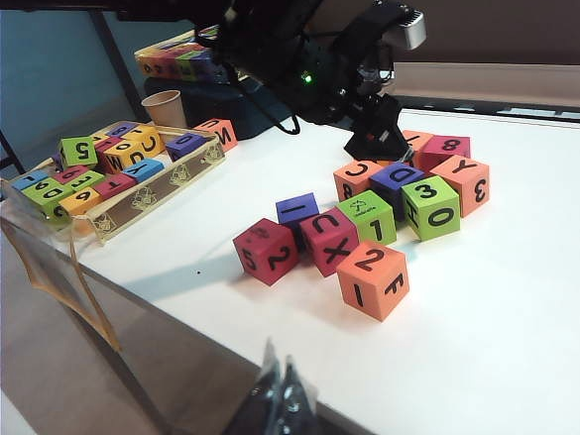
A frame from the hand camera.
Would the hand remain short of the orange block at pixel column 373, row 273 following a 10 cm forward move along its axis? True or false?
Answer: true
Find: distance between gripper tips and the lime green block at pixel column 430, row 202. Answer in cm.
Answer: 43.7 cm
Is the orange block at pixel column 373, row 273 rightward of where the gripper currently is? True or false?
Answer: true
